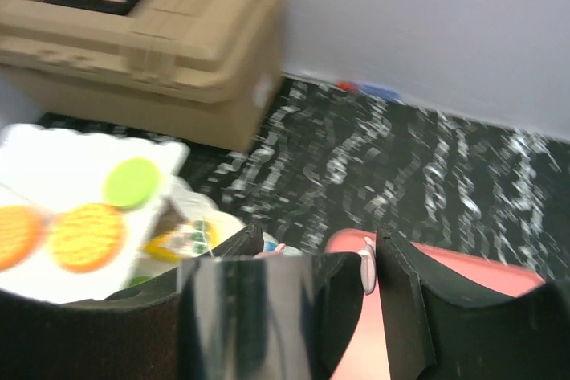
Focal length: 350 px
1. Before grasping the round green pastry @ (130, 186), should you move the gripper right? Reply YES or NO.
NO
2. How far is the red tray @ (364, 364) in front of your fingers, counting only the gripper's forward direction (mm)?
about 28 mm
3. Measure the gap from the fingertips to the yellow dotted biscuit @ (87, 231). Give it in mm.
about 184 mm
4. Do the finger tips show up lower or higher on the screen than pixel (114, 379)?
higher
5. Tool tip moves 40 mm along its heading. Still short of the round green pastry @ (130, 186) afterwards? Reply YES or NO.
YES
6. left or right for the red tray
right
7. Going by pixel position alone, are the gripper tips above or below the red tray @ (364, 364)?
above
